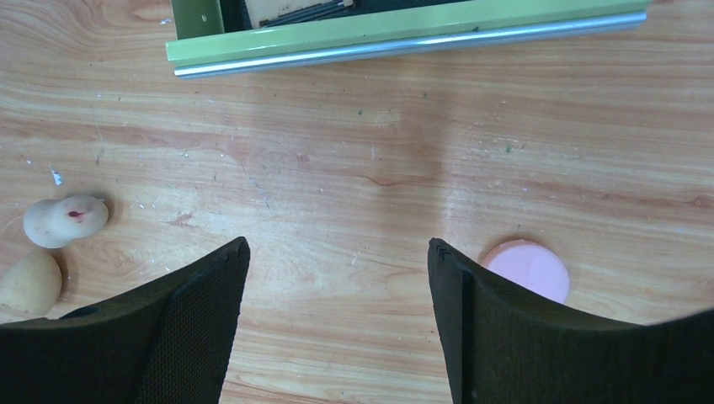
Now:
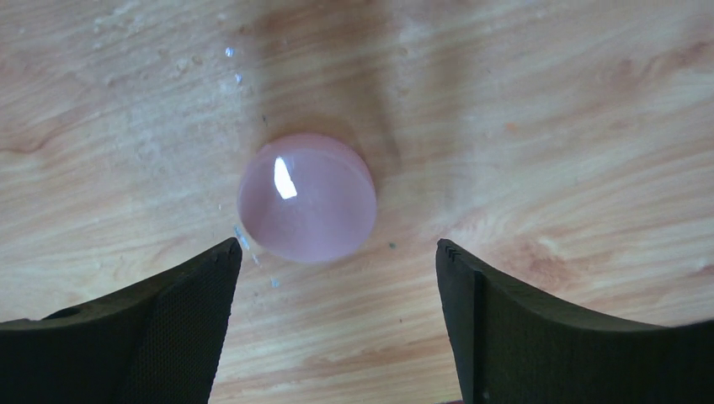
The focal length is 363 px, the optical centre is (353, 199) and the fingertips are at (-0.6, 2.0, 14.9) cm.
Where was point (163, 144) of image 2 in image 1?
[455, 214]
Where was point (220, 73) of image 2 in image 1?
[513, 196]
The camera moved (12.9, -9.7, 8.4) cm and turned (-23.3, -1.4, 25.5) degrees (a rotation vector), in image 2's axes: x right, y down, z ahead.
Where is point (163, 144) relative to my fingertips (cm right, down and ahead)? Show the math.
Match in image 1: (455, 214)
Lens distortion: small
With the camera's turn undone = (455, 214) rotated by (23.3, 1.4, -25.5) degrees = (436, 10)
Shift in x = 436 - 163 = 273 px
Pixels from centre = 436 - 353 = 83 px
Depth = (focal length · move right - pixels from centre · move ahead) / shift = (363 · 12.9 - 83 · 8.4) / 273 = (4682.7 - 697.2) / 273 = 3985.5 / 273 = 14.6 cm
Right of the camera = (x - centre x) · depth / focal length = (163 - 353) · 14.6 / 363 = -7.6 cm
Down from the camera = (y - centre y) · depth / focal length = (144 - 199) · 14.6 / 363 = -2.2 cm
Offset = (right, down, depth) - fingertips = (-7.6, -2.2, 14.6) - (-0.6, 2.0, 14.9) = (-7.0, -4.2, -0.3) cm
Would closing now pinch that exact spot? no
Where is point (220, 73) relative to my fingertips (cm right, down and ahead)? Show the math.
Match in image 1: (513, 196)
Lens distortion: small
With the camera's turn undone = (513, 196) rotated by (23.3, 1.4, -25.5) degrees = (491, -42)
Shift in x = 491 - 220 = 271 px
Pixels from centre = 491 - 353 = 138 px
Depth = (focal length · move right - pixels from centre · move ahead) / shift = (363 · 12.9 - 138 · 8.4) / 271 = (4682.7 - 1159.2) / 271 = 3523.5 / 271 = 13.0 cm
Right of the camera = (x - centre x) · depth / focal length = (220 - 353) · 13.0 / 363 = -4.8 cm
Down from the camera = (y - centre y) · depth / focal length = (73 - 199) · 13.0 / 363 = -4.5 cm
Offset = (right, down, depth) - fingertips = (-4.8, -4.5, 13.0) - (-0.6, 2.0, 14.9) = (-4.2, -6.5, -1.9) cm
Would closing now pinch that exact spot? no
